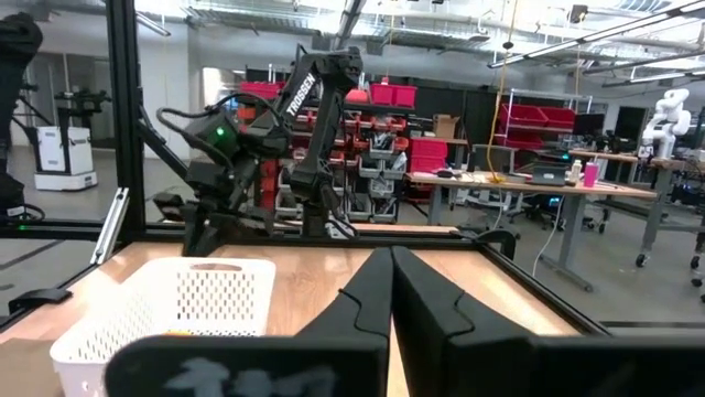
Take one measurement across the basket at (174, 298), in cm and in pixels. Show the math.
Physical span ≈ 21.8 cm
Opposite edges: (51, 358), (274, 271)
Span in the image = √((274 − 51)² + (358 − 271)²) = 239 px
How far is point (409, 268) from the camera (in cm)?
8.6
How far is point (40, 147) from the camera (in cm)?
347.6
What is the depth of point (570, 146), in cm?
369.5
